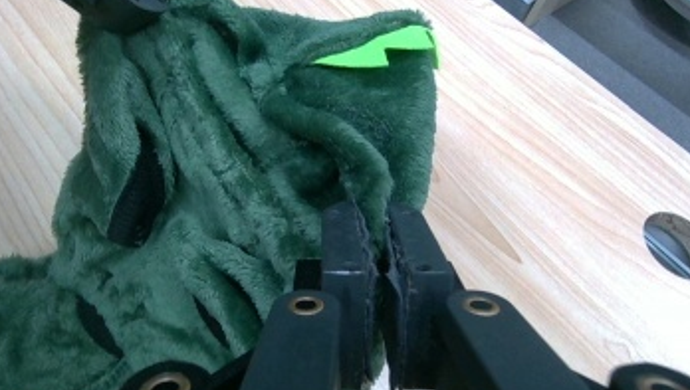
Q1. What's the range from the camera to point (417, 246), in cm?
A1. 8.5 centimeters.

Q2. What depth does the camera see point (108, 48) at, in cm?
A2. 14.9 centimeters.

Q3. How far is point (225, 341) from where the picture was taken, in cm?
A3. 13.5 centimeters.

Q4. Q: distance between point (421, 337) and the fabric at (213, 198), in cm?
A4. 9.0 centimeters.

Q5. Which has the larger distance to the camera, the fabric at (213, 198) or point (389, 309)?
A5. The fabric at (213, 198).

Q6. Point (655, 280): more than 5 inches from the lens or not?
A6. Yes.

